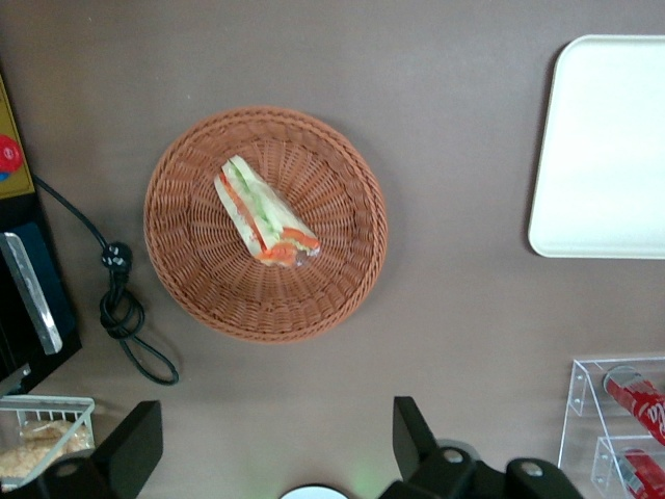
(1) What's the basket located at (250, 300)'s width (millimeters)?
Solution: around 290 mm
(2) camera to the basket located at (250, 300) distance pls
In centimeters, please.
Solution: around 54.2 cm
